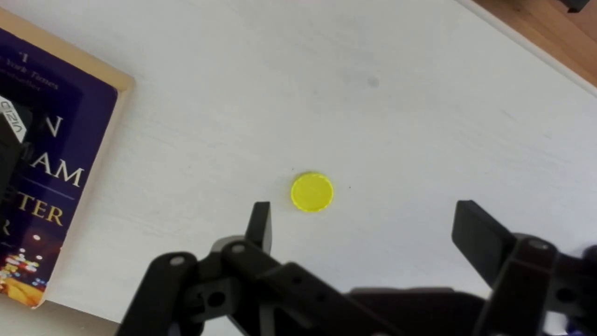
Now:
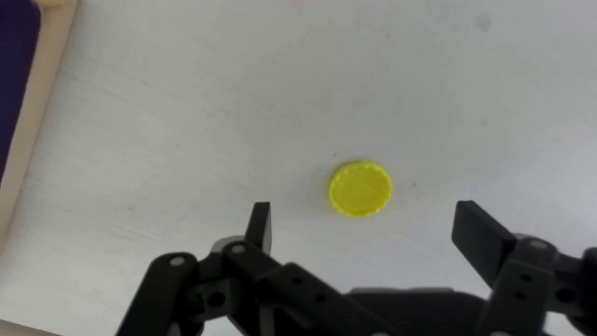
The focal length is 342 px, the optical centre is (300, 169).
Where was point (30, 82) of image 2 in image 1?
[107, 130]
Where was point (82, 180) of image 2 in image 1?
[127, 193]
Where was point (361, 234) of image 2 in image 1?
[318, 226]
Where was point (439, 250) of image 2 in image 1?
[377, 237]
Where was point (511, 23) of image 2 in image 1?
[389, 81]
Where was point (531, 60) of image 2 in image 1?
[408, 102]
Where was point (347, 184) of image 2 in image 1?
[302, 188]
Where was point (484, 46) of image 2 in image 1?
[376, 96]
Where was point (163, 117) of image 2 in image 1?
[180, 148]
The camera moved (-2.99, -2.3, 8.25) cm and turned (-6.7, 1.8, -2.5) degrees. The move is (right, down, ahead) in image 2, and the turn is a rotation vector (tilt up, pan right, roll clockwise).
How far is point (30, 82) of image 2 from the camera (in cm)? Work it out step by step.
Match in image 1: (107, 130)
Lens distortion: small
Corrected for the turn = (107, 130) rotated by (6.7, -1.8, 2.5) degrees = (91, 79)
Parallax in x = 91 - 30 = 61 px
Pixels from centre = 91 - 300 = -209 px
Depth = (focal length * move right - pixels from centre * move ahead) / parallax = (342 * (-2.99) - (-209) * 8.25) / 61 = (-1022.58 - (-1724.25)) / 61 = 701.67 / 61 = 11.5 cm
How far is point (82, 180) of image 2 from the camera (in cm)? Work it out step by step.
Match in image 1: (127, 193)
Lens distortion: small
Corrected for the turn = (127, 193) rotated by (6.7, -1.8, 2.5) degrees = (113, 145)
Parallax in y = 145 - 180 = -35 px
Pixels from centre = 145 - 169 = -24 px
Depth = (focal length * move down - pixels from centre * move ahead) / parallax = (342 * (-2.3) - (-24) * 8.25) / (-35) = (-786.6 - (-198)) / (-35) = -588.6 / (-35) = 16.8 cm
